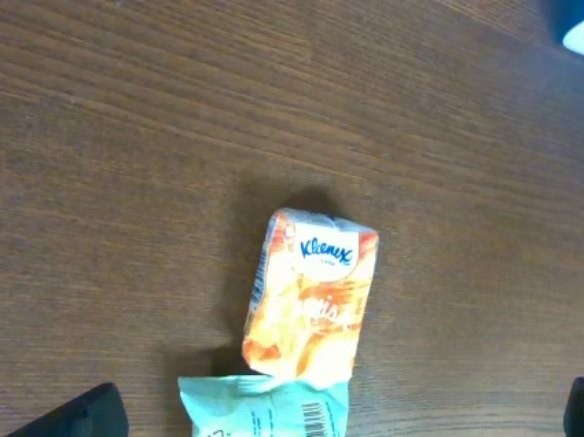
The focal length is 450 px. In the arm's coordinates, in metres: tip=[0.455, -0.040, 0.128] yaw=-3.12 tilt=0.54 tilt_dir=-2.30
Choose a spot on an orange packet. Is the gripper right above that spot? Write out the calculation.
Orange packet: at (312, 283)
Spot straight below the gripper: (246, 300)
Offset right in the picture ≈ 0.028 m
Offset up in the picture ≈ 0.008 m
Picture right, in the arm's axes = (cos(yaw), sin(yaw)) = (cos(-3.12), sin(-3.12)) = (-1.000, -0.022)
Picture up, in the arm's axes = (-sin(yaw), cos(yaw)) = (0.022, -1.000)
Move = offset right × picture right + offset up × picture up = 0.028 × (-1.000, -0.022) + 0.008 × (0.022, -1.000) = (-0.028, -0.009) m
Goal = tip + move = (0.455, -0.040) + (-0.028, -0.009) = (0.427, -0.049) m
Distance to move = √((-0.028)² + (-0.009)²) = 0.029 m
Lined up (within 0.02 m)? 0.029 ≥ 0.02, so no
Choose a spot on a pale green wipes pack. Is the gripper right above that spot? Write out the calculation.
Pale green wipes pack: at (270, 423)
Spot straight below the gripper: (246, 300)
Offset right in the picture ≈ 0.008 m
Offset up in the picture ≈ -0.055 m
Picture right, in the arm's axes = (cos(yaw), sin(yaw)) = (cos(-3.12), sin(-3.12)) = (-1.000, -0.022)
Picture up, in the arm's axes = (-sin(yaw), cos(yaw)) = (0.022, -1.000)
Move = offset right × picture right + offset up × picture up = 0.008 × (-1.000, -0.022) + (-0.055) × (0.022, -1.000) = (-0.009, 0.055) m
Goal = tip + move = (0.455, -0.040) + (-0.009, 0.055) = (0.446, 0.015) m
Distance to move = √((-0.009)² + 0.055²) = 0.056 m
Lined up (within 0.02 m)? 0.056 ≥ 0.02, so no
